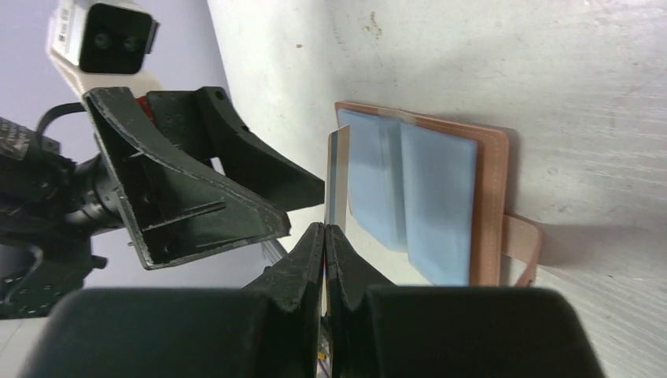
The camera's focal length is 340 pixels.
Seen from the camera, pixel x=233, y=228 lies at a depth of 7.1 in.
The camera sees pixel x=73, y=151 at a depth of 24.6 in.
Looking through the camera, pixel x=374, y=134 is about 8.9 in away.
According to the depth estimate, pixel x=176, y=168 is 6.9 in from the camera.
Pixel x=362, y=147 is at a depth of 9.6 in.
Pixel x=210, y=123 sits 9.5 in from the camera.
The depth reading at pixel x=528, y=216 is 6.0 in.
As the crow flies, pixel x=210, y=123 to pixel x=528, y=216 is 8.0 in.
